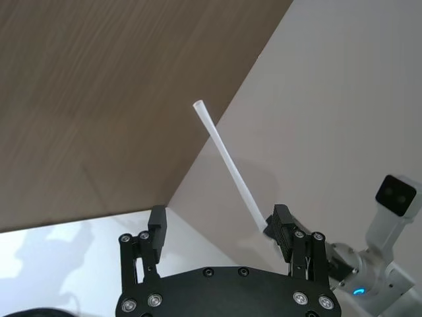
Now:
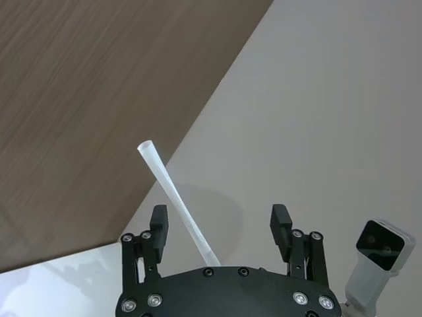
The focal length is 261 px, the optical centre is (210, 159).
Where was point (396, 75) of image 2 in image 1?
out of view
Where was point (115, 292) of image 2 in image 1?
[168, 243]
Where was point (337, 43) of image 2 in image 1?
out of view
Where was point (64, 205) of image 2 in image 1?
[125, 170]
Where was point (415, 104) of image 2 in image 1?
out of view
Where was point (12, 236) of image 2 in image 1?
[90, 192]
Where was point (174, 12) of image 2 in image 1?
out of view
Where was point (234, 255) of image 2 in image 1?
hidden
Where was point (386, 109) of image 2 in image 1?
out of view
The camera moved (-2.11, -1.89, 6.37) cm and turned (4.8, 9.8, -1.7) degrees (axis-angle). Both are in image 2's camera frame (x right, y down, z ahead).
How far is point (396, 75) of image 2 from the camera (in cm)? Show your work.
In image 1: out of view, so can't triangulate
Estimated depth ≈ 52.5 cm
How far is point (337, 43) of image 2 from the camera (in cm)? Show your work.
In image 1: out of view, so can't triangulate
Estimated depth ≈ 56.5 cm
